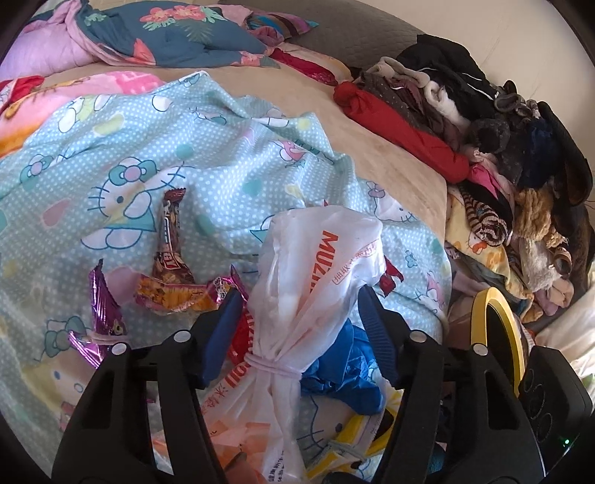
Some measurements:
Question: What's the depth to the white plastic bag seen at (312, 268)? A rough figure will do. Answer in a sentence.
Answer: The estimated depth of the white plastic bag seen at (312, 268) from the camera is 11 cm.

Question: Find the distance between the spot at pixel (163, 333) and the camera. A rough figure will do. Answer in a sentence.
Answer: The camera depth at the spot at pixel (163, 333) is 12 cm.

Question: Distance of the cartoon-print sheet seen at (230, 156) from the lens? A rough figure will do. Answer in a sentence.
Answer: From where the picture was taken, the cartoon-print sheet seen at (230, 156) is about 21 cm away.

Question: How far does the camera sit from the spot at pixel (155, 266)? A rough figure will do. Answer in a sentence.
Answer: The z-distance from the camera to the spot at pixel (155, 266) is 14 cm.

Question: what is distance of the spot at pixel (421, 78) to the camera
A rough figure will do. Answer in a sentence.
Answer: From the viewpoint of this photo, the spot at pixel (421, 78) is 60 cm away.

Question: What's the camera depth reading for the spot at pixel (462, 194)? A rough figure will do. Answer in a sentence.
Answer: The spot at pixel (462, 194) lies at roughly 71 cm from the camera.

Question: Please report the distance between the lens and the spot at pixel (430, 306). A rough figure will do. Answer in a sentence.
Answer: From the lens, the spot at pixel (430, 306) is about 22 cm away.

